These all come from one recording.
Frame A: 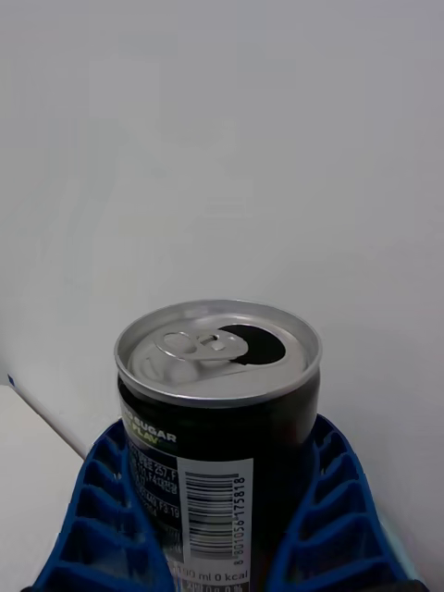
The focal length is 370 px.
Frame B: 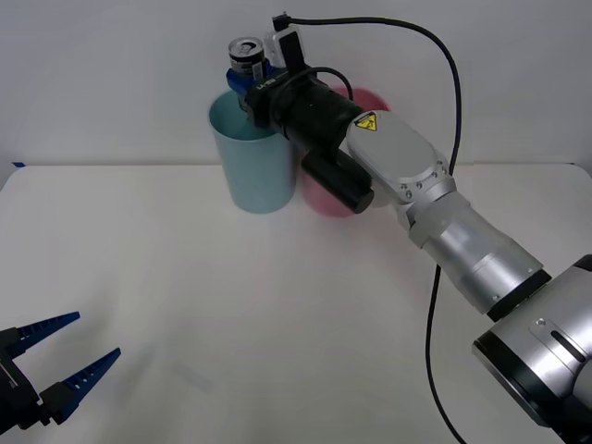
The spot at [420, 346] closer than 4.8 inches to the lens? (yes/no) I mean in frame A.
No.
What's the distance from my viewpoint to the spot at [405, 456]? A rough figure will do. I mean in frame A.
About 8 inches from the camera.
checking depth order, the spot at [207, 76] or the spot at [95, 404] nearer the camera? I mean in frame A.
the spot at [207, 76]
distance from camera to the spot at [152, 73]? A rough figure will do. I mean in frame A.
That's 9 inches.
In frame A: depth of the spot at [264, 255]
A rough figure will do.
Around 9 inches.
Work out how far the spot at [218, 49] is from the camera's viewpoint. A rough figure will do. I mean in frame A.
The spot at [218, 49] sits about 8 inches away.
